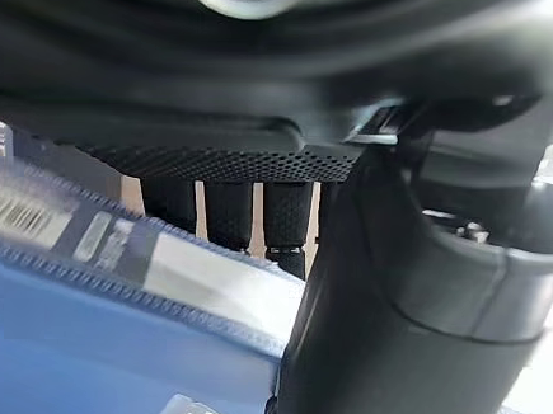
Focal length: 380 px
What's the depth of pixel (164, 407) in this frame? (Unit: cm)
Answer:
11.7 centimeters
Please compare pixel (355, 408) and pixel (242, 343) and say which is nearer to the camera.
Answer:
pixel (355, 408)
How distant is pixel (465, 213) from pixel (31, 287)? (Unit: cm)
Answer:
10.3 centimeters
